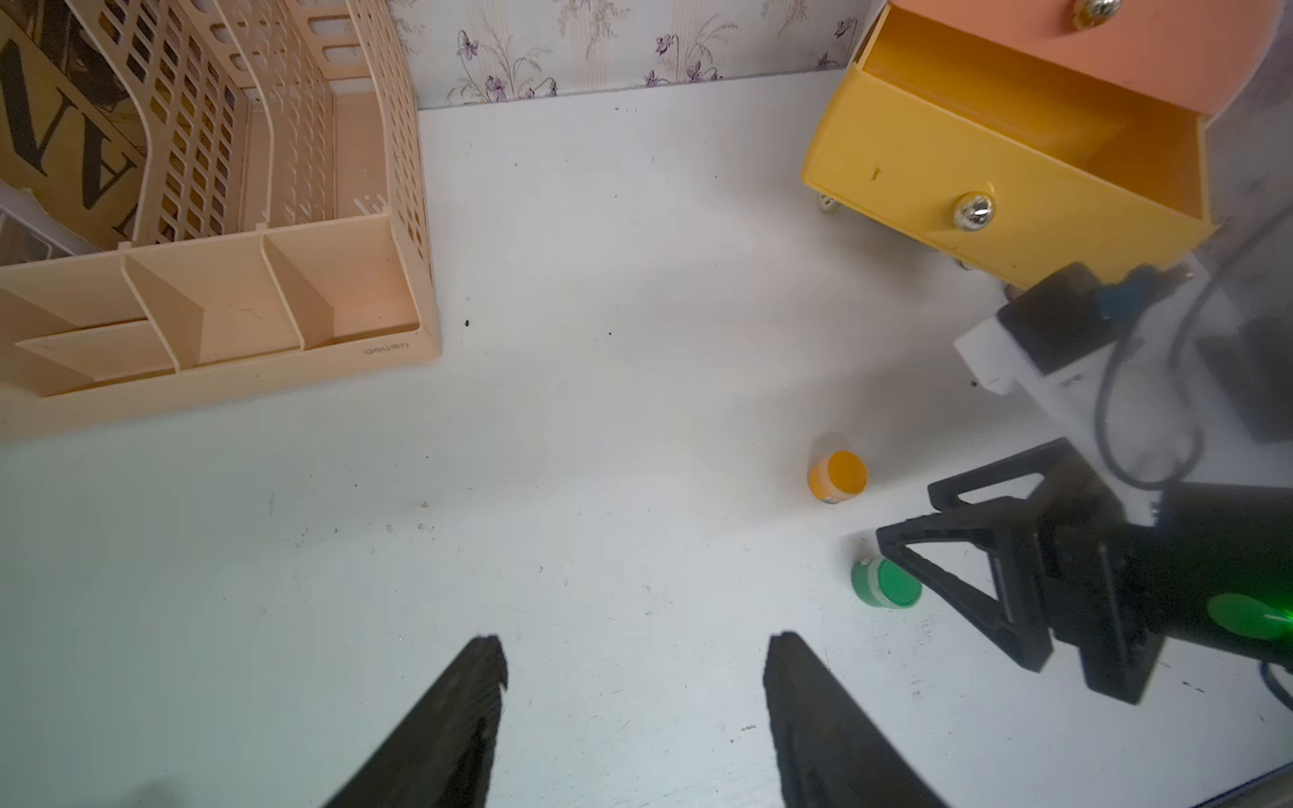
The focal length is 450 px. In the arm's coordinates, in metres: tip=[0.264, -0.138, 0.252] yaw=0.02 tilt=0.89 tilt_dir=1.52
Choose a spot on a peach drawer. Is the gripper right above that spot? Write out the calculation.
Peach drawer: pixel (1160, 31)
Where the gripper would land: (609, 625)
Error right in the picture ≈ 0.308 m
Error up in the picture ≈ 0.293 m
Picture right, in the arm's axes = (cos(yaw), sin(yaw)) = (cos(0.02), sin(0.02)) = (1.000, 0.020)
Picture up, in the arm's axes = (-sin(yaw), cos(yaw)) = (-0.020, 1.000)
Move = error right * picture right + error up * picture up = 0.308 * (1.000, 0.020) + 0.293 * (-0.020, 1.000) = (0.302, 0.299) m
Target = tip + move = (0.264, -0.138) + (0.302, 0.299) = (0.566, 0.161) m
Distance to move = sqrt(0.302^2 + 0.299^2) = 0.425 m
Lined up (within 0.02 m)? 0.425 >= 0.02, so no
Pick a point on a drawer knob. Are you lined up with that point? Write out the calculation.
Drawer knob: pixel (976, 209)
Where the gripper would land: (609, 625)
Error right in the picture ≈ 0.227 m
Error up in the picture ≈ 0.227 m
Picture right, in the arm's axes = (cos(yaw), sin(yaw)) = (cos(0.02), sin(0.02)) = (1.000, 0.020)
Picture up, in the arm's axes = (-sin(yaw), cos(yaw)) = (-0.020, 1.000)
Move = error right * picture right + error up * picture up = 0.227 * (1.000, 0.020) + 0.227 * (-0.020, 1.000) = (0.222, 0.232) m
Target = tip + move = (0.264, -0.138) + (0.222, 0.232) = (0.486, 0.094) m
Distance to move = sqrt(0.222^2 + 0.232^2) = 0.321 m
Lined up (within 0.02 m)? 0.321 >= 0.02, so no
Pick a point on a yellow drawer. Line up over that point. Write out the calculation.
Yellow drawer: pixel (1079, 186)
Where the gripper would land: (609, 625)
Error right in the picture ≈ 0.264 m
Error up in the picture ≈ 0.218 m
Picture right, in the arm's axes = (cos(yaw), sin(yaw)) = (cos(0.02), sin(0.02)) = (1.000, 0.020)
Picture up, in the arm's axes = (-sin(yaw), cos(yaw)) = (-0.020, 1.000)
Move = error right * picture right + error up * picture up = 0.264 * (1.000, 0.020) + 0.218 * (-0.020, 1.000) = (0.260, 0.223) m
Target = tip + move = (0.264, -0.138) + (0.260, 0.223) = (0.524, 0.085) m
Distance to move = sqrt(0.260^2 + 0.223^2) = 0.343 m
Lined up before moving (within 0.02 m)? 0.343 >= 0.02, so no
